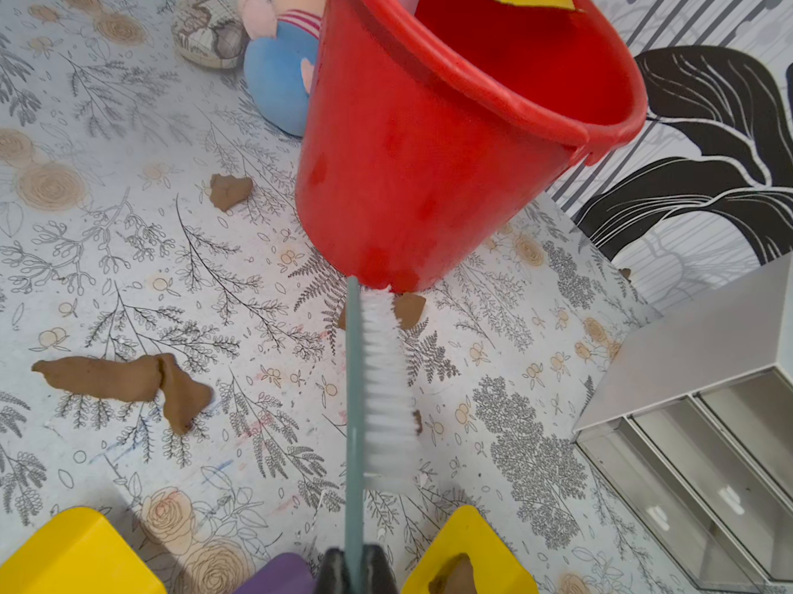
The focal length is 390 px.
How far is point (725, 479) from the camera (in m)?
0.28
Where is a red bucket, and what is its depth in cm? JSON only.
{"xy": [469, 98], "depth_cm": 18.2}
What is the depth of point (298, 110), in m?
0.33
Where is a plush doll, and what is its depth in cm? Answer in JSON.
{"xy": [282, 23], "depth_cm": 31.0}
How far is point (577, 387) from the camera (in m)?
0.38
